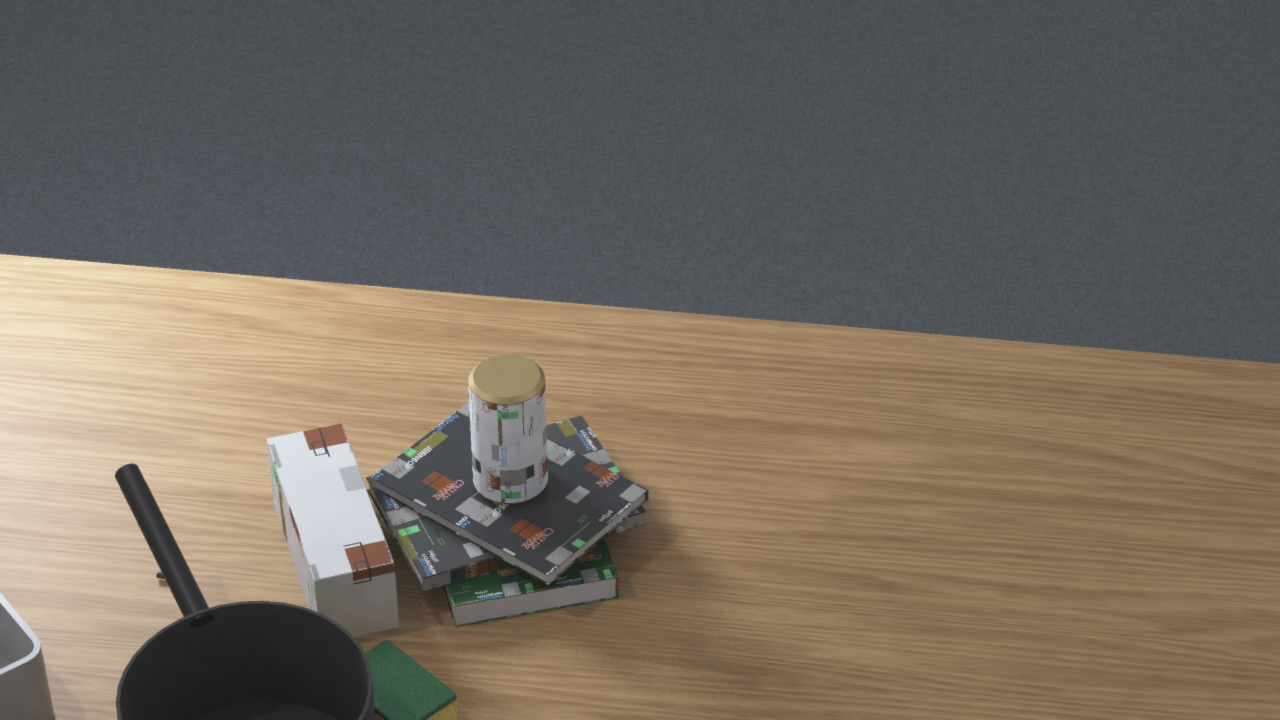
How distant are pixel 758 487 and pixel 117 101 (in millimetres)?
2394

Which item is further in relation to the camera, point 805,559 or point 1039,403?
point 1039,403

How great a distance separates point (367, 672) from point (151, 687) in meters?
0.186

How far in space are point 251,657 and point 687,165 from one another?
2317mm

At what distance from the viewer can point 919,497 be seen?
2.500 m

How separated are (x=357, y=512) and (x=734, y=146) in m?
2.238

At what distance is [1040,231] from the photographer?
4336 mm

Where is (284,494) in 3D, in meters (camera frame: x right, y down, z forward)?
(-0.310, 0.117, 2.395)

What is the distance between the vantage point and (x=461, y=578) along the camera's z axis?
7.795 ft

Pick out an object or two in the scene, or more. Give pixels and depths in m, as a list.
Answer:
- can (508, 428): 2.352 m

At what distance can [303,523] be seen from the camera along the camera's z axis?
7.741 feet

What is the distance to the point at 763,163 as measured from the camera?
448.1 centimetres

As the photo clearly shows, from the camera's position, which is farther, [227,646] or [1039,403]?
[1039,403]

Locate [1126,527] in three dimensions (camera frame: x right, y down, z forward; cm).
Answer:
(43.7, 15.0, 246.9)

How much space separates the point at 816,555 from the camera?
2.440 meters

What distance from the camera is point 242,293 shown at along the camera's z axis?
8.975 feet

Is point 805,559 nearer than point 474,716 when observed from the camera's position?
No

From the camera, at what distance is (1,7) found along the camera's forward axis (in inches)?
191.02
